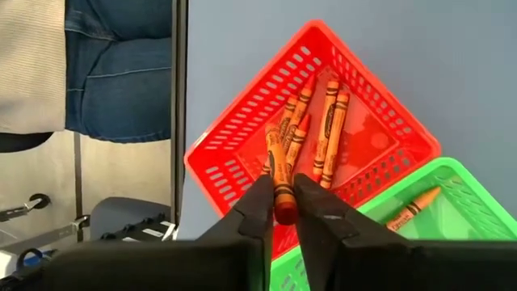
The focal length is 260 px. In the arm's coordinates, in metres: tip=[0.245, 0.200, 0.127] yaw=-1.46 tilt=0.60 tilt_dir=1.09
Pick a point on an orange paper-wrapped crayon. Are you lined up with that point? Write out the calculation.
Orange paper-wrapped crayon: at (286, 207)
Going straight down, the gripper lands at: (282, 188)
Error right in the picture ≈ 0.009 m
Error up in the picture ≈ -0.002 m
Picture right, in the arm's axes = (cos(yaw), sin(yaw)) = (cos(-1.46), sin(-1.46)) = (0.111, -0.994)
Picture up, in the arm's axes = (-sin(yaw), cos(yaw)) = (0.994, 0.111)
Move = error right × picture right + error up × picture up = 0.009 × (0.111, -0.994) + (-0.002) × (0.994, 0.111) = (-0.001, -0.009) m
New position = tip + move = (0.245, 0.200) + (-0.001, -0.009) = (0.244, 0.191) m
Distance to move = √((-0.001)² + (-0.009)²) = 0.009 m
Lined up (within 0.02 m)? 0.009 < 0.02, so yes
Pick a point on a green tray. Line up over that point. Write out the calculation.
Green tray: at (464, 215)
Going straight down, the gripper lands at: (282, 188)
Error right in the picture ≈ 0.081 m
Error up in the picture ≈ -0.034 m
Picture right, in the arm's axes = (cos(yaw), sin(yaw)) = (cos(-1.46), sin(-1.46)) = (0.111, -0.994)
Picture up, in the arm's axes = (-sin(yaw), cos(yaw)) = (0.994, 0.111)
Move = error right × picture right + error up × picture up = 0.081 × (0.111, -0.994) + (-0.034) × (0.994, 0.111) = (-0.025, -0.084) m
New position = tip + move = (0.245, 0.200) + (-0.025, -0.084) = (0.220, 0.116) m
Distance to move = √((-0.025)² + (-0.084)²) = 0.088 m
Lined up to begin with (within 0.02 m)? 0.088 ≥ 0.02, so no
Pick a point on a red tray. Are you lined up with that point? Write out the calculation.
Red tray: at (388, 145)
Going straight down, the gripper lands at: (282, 188)
Error right in the picture ≈ 0.032 m
Error up in the picture ≈ 0.015 m
Picture right, in the arm's axes = (cos(yaw), sin(yaw)) = (cos(-1.46), sin(-1.46)) = (0.111, -0.994)
Picture up, in the arm's axes = (-sin(yaw), cos(yaw)) = (0.994, 0.111)
Move = error right × picture right + error up × picture up = 0.032 × (0.111, -0.994) + 0.015 × (0.994, 0.111) = (0.018, -0.030) m
New position = tip + move = (0.245, 0.200) + (0.018, -0.030) = (0.263, 0.170) m
Distance to move = √(0.018² + (-0.030)²) = 0.035 m
Lined up (within 0.02 m)? 0.035 ≥ 0.02, so no
